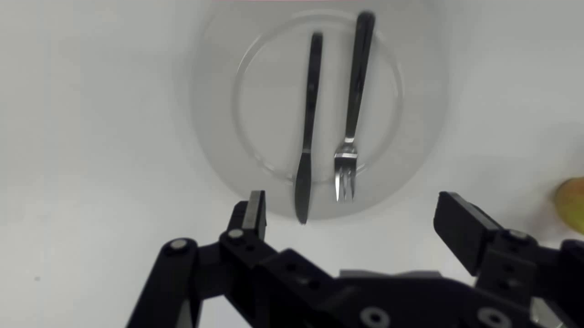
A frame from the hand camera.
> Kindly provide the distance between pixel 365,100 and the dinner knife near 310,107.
5.7 cm
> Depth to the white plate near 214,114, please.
32.4 cm
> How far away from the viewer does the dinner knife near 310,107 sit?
32.7 cm
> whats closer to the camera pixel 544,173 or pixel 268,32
Pixel 268,32
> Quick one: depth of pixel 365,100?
32.5 cm
